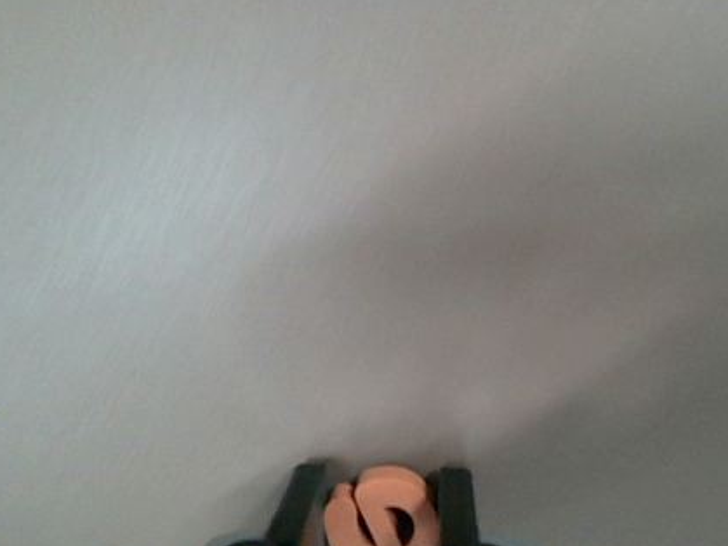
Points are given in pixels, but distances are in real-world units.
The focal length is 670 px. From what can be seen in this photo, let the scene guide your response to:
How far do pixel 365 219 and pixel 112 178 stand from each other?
0.060 m

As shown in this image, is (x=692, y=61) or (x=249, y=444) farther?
(x=249, y=444)

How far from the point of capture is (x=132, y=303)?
0.538 ft

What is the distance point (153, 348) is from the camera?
165mm

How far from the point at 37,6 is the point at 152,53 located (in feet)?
0.093

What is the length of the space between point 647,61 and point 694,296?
5.5 centimetres

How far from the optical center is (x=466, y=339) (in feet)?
0.511

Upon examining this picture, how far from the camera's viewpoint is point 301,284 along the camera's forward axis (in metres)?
0.159

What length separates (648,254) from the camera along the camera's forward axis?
149mm

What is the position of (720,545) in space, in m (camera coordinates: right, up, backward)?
(0.085, -0.065, -0.154)

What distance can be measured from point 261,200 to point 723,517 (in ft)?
0.435

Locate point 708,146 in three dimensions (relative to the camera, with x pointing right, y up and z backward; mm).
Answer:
(78, 29, -145)

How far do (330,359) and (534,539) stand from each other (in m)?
0.065

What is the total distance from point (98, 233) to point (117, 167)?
1.6cm

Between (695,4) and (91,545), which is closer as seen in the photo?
(695,4)

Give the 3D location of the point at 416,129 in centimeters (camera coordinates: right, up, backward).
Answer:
(1.2, 3.3, -15.2)

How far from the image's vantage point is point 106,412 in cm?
16.7

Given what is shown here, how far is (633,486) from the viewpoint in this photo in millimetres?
155

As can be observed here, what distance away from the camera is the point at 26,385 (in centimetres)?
16.9

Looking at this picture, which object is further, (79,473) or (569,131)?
(79,473)

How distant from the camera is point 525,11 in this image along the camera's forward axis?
0.482 feet
